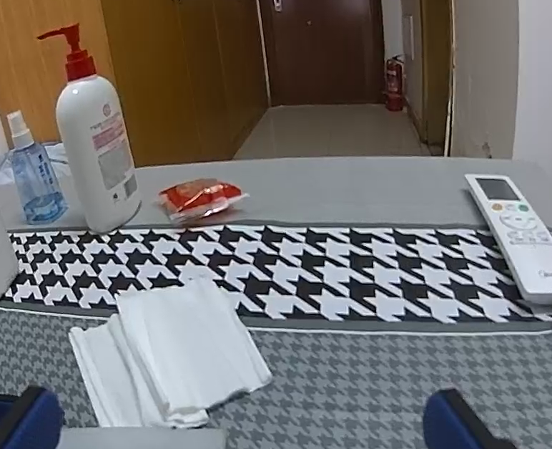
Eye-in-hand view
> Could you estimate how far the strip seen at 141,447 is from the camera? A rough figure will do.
18 centimeters
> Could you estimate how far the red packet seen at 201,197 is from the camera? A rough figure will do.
38 centimeters
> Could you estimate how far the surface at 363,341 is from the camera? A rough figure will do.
25 centimeters
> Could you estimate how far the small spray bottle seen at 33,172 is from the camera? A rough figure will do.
42 centimeters
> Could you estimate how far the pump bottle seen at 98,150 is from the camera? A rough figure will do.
37 centimeters
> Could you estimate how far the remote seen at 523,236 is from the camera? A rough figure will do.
29 centimeters
